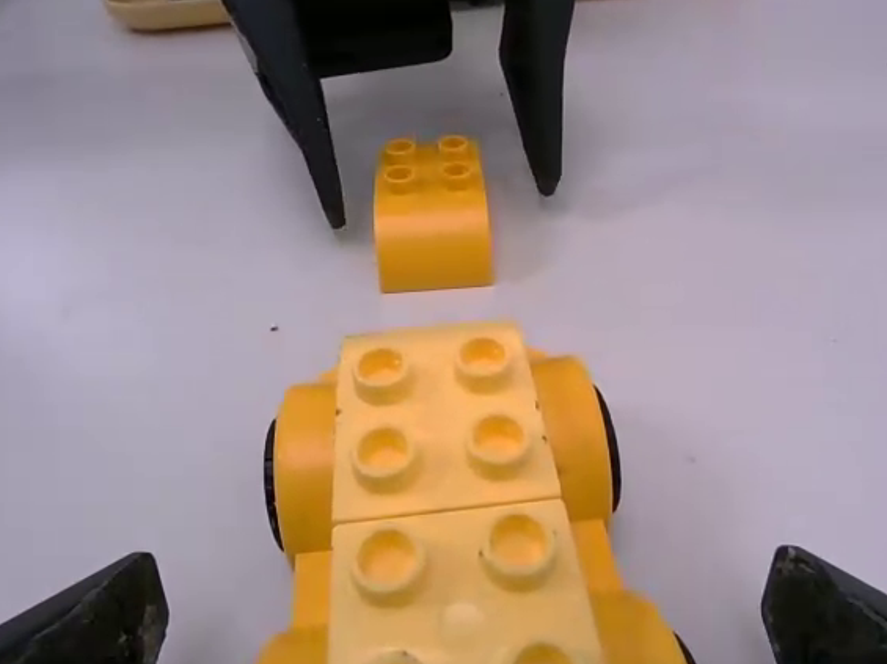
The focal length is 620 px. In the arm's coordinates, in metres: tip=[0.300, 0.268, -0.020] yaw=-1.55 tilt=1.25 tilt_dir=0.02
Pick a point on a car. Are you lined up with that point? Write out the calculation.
Car: pixel (446, 495)
Spot straight below the gripper: (466, 584)
Gap right in the image ≈ -0.002 m
Gap up in the image ≈ 0.004 m
Image right, in the arm's axes = (cos(yaw), sin(yaw)) = (cos(-1.55), sin(-1.55)) = (0.021, -1.000)
Image up, in the arm's axes = (-sin(yaw), cos(yaw)) = (1.000, 0.021)
Move = gap right × image right + gap up × image up = -0.002 × (0.021, -1.000) + 0.004 × (1.000, 0.021) = (0.004, 0.002) m
Target = tip + move = (0.300, 0.268) + (0.004, 0.002) = (0.304, 0.270) m
Distance to move = √(0.004² + 0.002²) = 0.004 m
Lined up (within 0.02 m)? 0.004 < 0.02, so yes
